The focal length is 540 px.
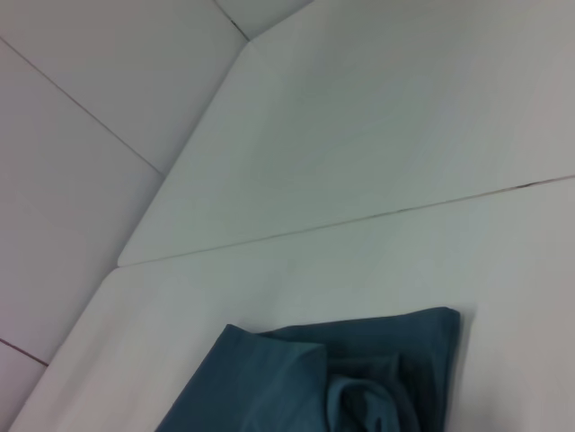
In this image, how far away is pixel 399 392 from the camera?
0.348 meters

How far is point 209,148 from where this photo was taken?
0.941 metres

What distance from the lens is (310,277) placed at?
1.707ft

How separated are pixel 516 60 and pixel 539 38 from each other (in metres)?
0.030

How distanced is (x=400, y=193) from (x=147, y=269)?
0.435 m

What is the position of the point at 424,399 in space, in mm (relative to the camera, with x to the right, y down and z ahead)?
(83, 113, 345)

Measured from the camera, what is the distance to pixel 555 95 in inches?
17.91

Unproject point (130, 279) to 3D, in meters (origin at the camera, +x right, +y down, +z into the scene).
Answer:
(-0.241, 0.090, 0.815)

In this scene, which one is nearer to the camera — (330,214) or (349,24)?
(330,214)

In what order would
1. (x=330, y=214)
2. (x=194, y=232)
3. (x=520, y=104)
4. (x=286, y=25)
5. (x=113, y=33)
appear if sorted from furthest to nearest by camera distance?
1. (x=286, y=25)
2. (x=113, y=33)
3. (x=194, y=232)
4. (x=330, y=214)
5. (x=520, y=104)

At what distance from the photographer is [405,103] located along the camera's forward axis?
605 mm

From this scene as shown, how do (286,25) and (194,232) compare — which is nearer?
(194,232)

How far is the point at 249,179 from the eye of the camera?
2.471ft

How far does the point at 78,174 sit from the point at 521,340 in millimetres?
749

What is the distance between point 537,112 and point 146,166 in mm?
704

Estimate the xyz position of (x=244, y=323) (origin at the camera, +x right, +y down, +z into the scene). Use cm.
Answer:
(-4.8, 10.4, 54.4)

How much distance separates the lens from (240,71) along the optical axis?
1.108 metres

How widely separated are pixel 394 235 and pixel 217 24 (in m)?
0.806

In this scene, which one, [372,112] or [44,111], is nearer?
[372,112]

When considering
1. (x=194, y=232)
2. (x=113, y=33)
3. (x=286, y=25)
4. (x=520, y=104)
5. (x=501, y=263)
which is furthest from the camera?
(x=286, y=25)

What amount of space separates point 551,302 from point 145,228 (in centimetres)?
69.9

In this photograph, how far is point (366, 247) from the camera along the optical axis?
493 mm

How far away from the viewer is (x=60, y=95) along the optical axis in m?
0.877
